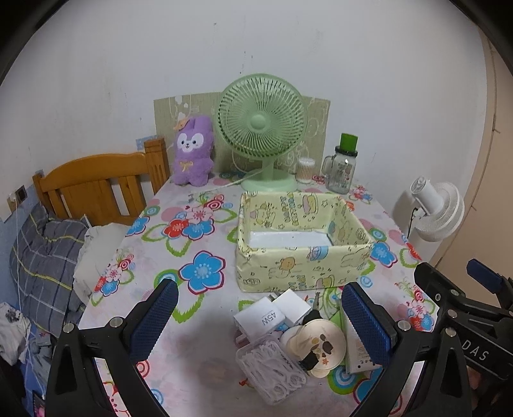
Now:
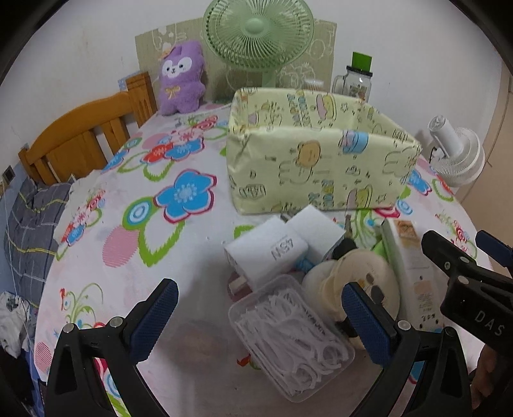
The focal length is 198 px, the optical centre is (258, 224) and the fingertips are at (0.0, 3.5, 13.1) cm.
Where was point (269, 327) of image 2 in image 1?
[259, 363]
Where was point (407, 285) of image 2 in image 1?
[350, 341]
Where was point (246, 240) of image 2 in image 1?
[246, 312]
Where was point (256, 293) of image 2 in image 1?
[252, 344]
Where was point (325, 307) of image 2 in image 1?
[292, 352]
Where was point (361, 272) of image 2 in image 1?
[316, 333]
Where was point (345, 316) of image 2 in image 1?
[302, 358]
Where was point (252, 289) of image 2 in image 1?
[249, 341]
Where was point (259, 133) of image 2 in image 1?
[257, 254]
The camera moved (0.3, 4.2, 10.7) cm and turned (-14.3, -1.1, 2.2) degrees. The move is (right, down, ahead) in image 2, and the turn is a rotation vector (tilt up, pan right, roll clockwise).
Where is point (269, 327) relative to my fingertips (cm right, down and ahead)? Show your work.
Match in image 1: (259, 363)
Lens distortion: too large to triangulate
Estimated depth ≈ 12.6 cm
Right of the camera ≈ 0.8 cm
Down from the camera ≈ 7.3 cm
Offset = (right, down, depth) − fingertips = (0.8, 7.3, 12.6) − (0.0, 3.5, 13.1) = (0.8, 3.8, -0.5) cm
Is that point where the fingertips would close? no
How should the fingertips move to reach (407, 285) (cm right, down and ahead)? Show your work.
Match in image 1: (350, 341)
Lens distortion: too large to triangulate
Estimated depth ≈ 12.7 cm
Right of the camera ≈ 12.6 cm
Down from the camera ≈ 5.2 cm
Offset = (right, down, depth) − fingertips = (12.6, 5.2, 12.7) − (0.0, 3.5, 13.1) = (12.6, 1.7, -0.4) cm
Is that point where the fingertips would close? no
